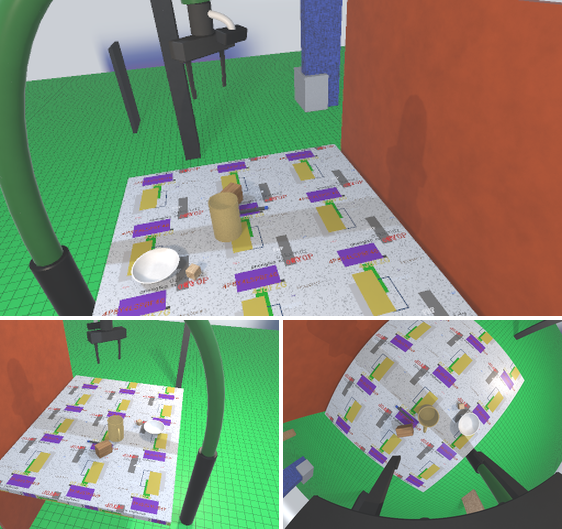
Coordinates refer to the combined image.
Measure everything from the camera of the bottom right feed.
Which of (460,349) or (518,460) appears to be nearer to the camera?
(460,349)

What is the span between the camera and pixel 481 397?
1.632ft

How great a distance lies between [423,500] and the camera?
4.754 ft

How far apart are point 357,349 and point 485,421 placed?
0.767 meters

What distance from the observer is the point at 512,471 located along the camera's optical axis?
137.5cm

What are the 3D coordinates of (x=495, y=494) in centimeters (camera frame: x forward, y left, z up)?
(34.6, -30.7, -29.6)

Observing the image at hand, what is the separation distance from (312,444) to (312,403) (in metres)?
1.573

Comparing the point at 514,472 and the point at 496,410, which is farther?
the point at 514,472

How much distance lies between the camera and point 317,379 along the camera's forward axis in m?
0.331

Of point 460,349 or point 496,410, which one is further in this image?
point 496,410

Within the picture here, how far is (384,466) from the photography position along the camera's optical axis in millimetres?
584

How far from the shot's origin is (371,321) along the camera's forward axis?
0.343 m

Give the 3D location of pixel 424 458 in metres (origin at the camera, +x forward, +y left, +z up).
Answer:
(0.571, -0.010, -0.175)

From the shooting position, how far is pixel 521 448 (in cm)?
127.4

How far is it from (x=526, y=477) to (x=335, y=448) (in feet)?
11.213

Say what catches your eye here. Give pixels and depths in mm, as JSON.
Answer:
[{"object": "bowl", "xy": [468, 424], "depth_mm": 525}, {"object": "marker", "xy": [404, 413], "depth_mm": 503}, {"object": "mug", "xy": [427, 416], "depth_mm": 514}, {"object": "block", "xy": [405, 430], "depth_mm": 473}]

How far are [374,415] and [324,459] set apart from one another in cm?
167.1

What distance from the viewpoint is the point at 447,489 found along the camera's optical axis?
139.3 centimetres
